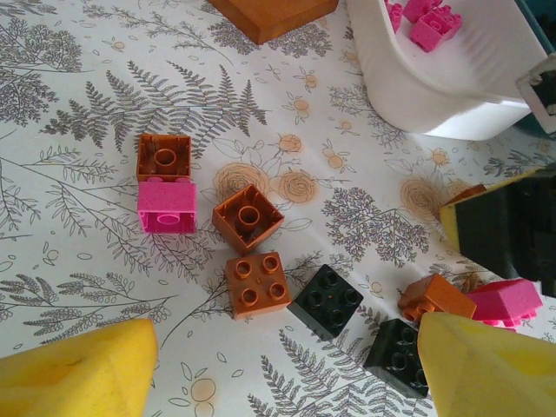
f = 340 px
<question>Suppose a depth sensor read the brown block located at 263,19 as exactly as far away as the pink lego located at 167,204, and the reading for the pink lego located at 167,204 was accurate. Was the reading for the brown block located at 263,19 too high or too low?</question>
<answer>too low</answer>
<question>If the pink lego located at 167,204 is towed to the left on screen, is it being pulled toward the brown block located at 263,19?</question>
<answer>no</answer>
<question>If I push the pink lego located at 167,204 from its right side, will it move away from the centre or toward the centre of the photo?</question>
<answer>away from the centre</answer>
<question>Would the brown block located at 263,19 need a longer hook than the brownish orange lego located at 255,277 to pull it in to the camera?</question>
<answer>yes</answer>
